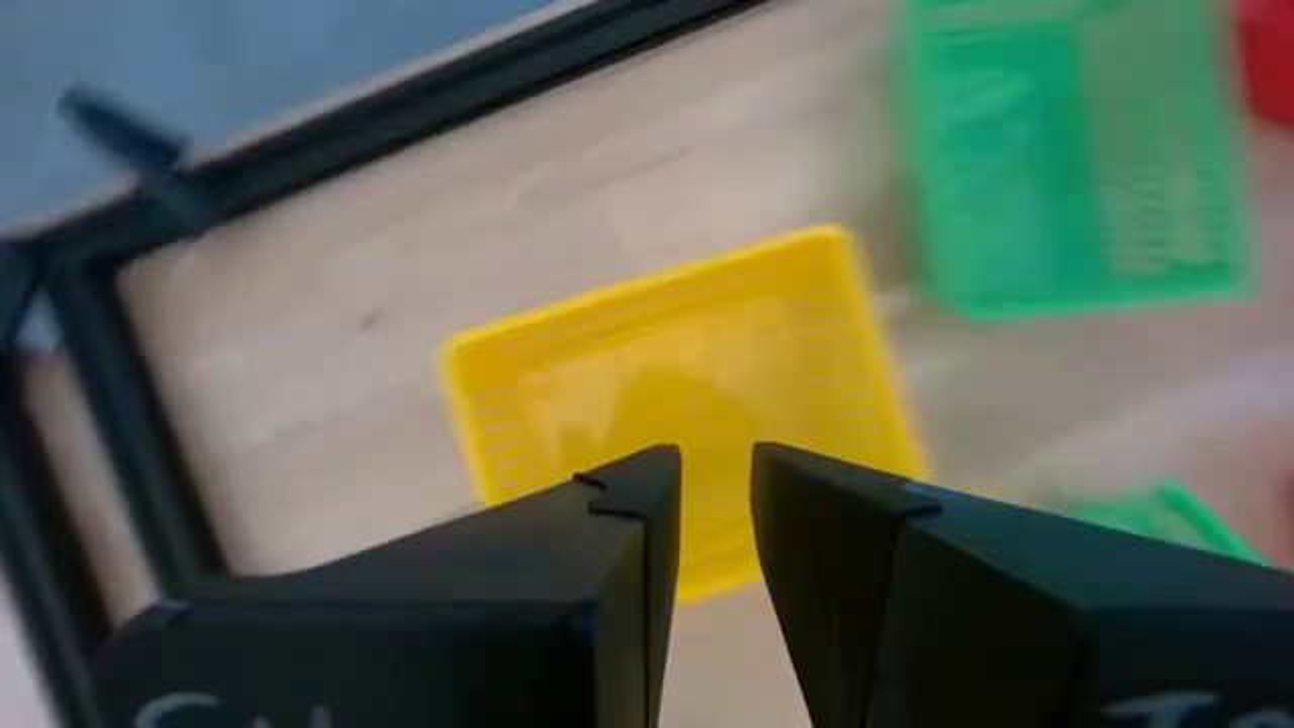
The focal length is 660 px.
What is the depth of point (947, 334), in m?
0.297
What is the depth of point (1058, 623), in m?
0.039
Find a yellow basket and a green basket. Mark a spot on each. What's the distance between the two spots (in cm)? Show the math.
Yellow basket: pixel (712, 356), depth ≈ 27.9 cm
Green basket: pixel (1072, 94), depth ≈ 30.3 cm
Difference in the image plane ≈ 21.1 cm
Depth difference = 30.3 - 27.9 = 2.4 cm
Straight-line distance = sqrt(difference in the image plane^2 + depth difference^2) = sqrt(21.1^2 + 2.4^2) = 21.2 cm
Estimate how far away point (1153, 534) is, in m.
0.261
